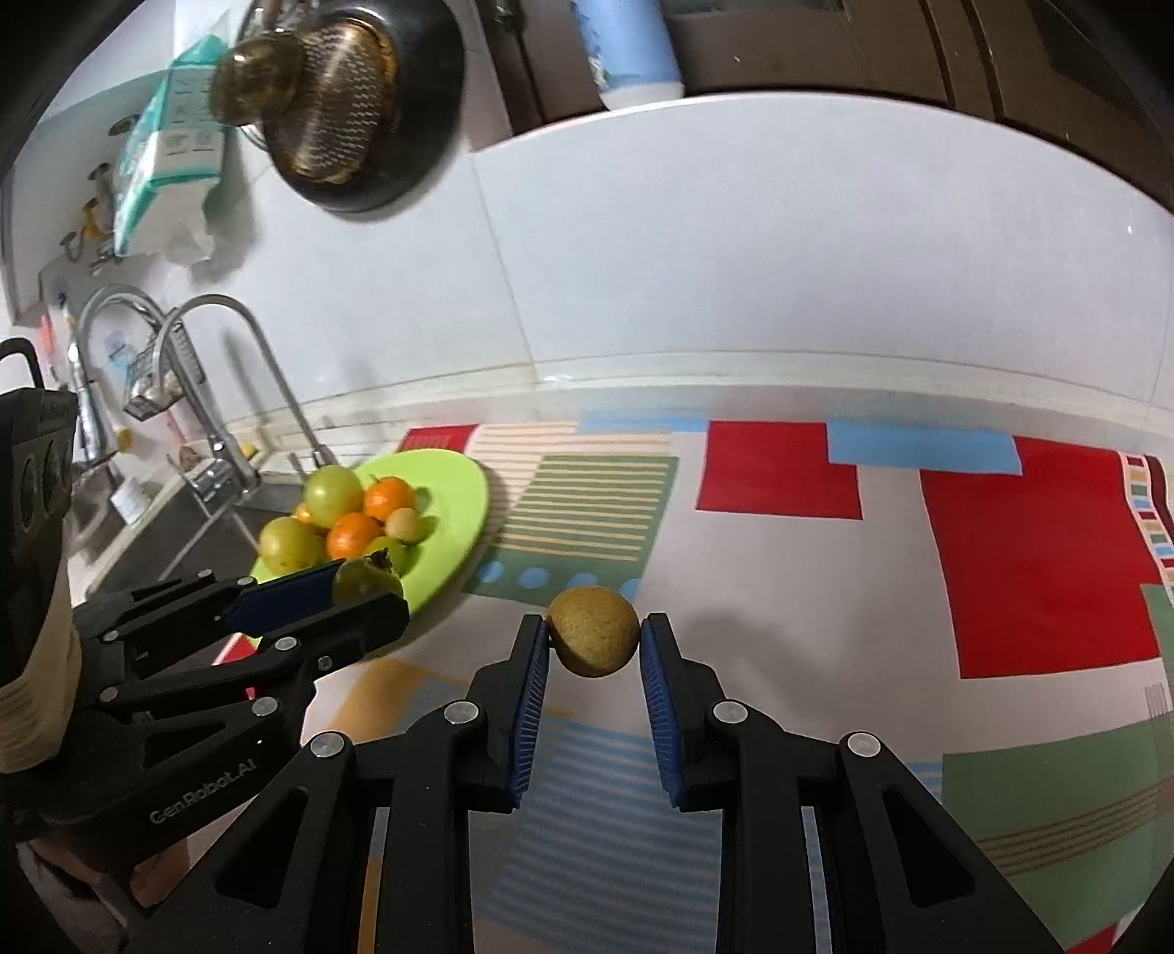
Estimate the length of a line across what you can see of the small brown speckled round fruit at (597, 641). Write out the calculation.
True size ≈ 2.5 cm
Opposite edges: (584, 585), (605, 676)
Size in pixels = √((605 − 584)² + (676 − 585)²) = 93 px
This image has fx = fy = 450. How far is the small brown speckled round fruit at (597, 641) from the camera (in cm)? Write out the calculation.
Depth = focal length × true size ÷ size in pixels = 450 × 2.5 ÷ 93 = 12.1 cm
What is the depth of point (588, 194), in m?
0.254
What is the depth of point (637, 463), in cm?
31.4
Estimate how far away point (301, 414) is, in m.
0.368
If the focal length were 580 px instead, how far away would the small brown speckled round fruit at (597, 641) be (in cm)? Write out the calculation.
Depth = focal length × true size ÷ size in pixels = 580 × 2.5 ÷ 93 = 15.6 cm
